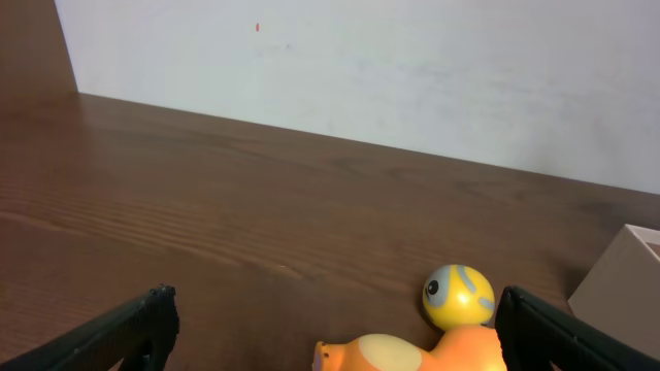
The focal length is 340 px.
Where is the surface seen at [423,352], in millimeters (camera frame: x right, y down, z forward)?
(56, 104, 207)

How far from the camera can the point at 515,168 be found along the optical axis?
0.611m

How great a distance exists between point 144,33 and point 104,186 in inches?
12.33

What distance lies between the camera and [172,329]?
0.095 meters

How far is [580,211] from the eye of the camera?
20.02 inches

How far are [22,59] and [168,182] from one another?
14.48 inches

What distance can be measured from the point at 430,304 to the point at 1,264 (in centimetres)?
37.7

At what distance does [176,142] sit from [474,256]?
1.509 feet

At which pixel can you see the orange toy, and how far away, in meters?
[433, 355], 0.224 meters

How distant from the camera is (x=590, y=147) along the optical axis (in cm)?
57.3

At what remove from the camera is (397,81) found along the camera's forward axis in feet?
1.831

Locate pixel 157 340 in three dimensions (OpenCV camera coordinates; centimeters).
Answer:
(-4.6, 4.0, 8.7)

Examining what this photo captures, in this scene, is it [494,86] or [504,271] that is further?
[494,86]

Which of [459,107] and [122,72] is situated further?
[122,72]

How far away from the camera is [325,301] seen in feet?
1.005

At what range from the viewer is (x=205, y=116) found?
628 mm

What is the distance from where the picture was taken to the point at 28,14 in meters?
0.534

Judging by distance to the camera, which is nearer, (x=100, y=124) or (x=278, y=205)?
(x=278, y=205)
